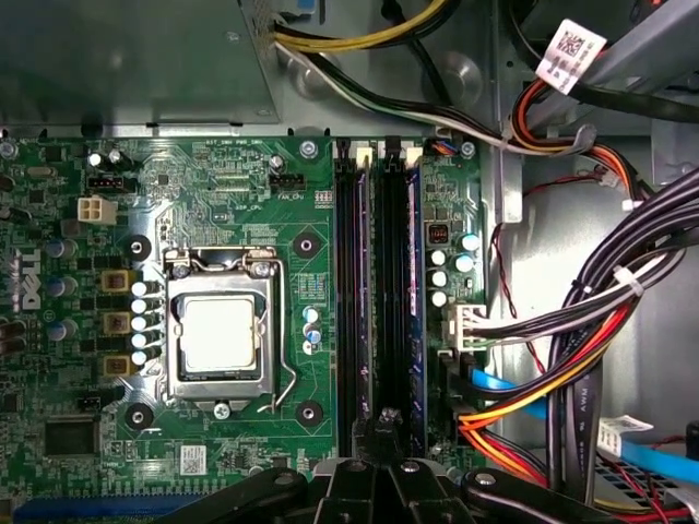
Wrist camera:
Operator: Would tapping the motherboard at (218, 218) from the left move it closer to the middle of the image?
Robot: yes
Operator: After a quarter turn to the left, which edge would the CPU socket at (223, 333) be closer to, the top or bottom?
Robot: bottom
